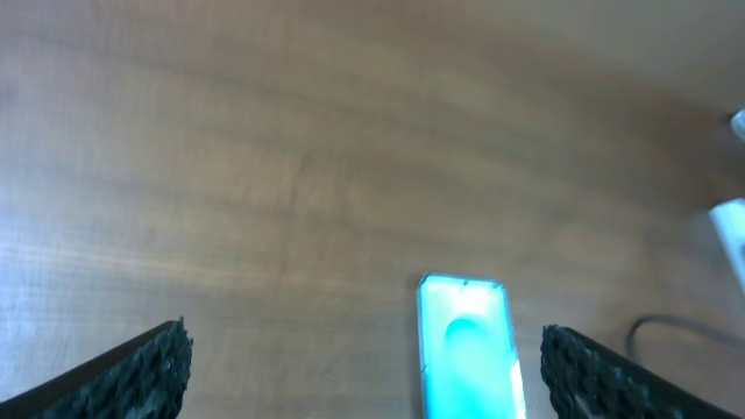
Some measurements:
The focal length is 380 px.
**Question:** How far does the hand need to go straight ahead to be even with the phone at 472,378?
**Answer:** Approx. 10.3cm.

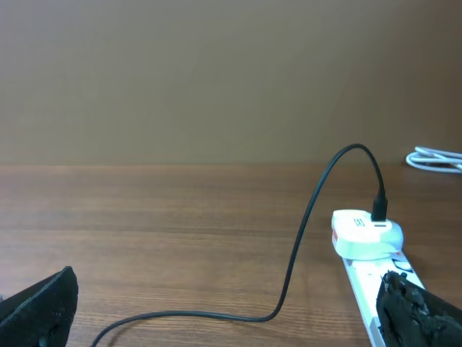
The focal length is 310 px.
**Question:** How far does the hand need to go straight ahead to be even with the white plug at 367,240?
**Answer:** Approx. 19.0cm.

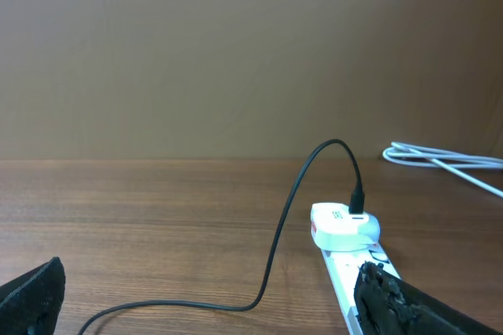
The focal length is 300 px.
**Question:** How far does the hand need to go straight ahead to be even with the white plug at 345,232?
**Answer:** Approx. 19.1cm.

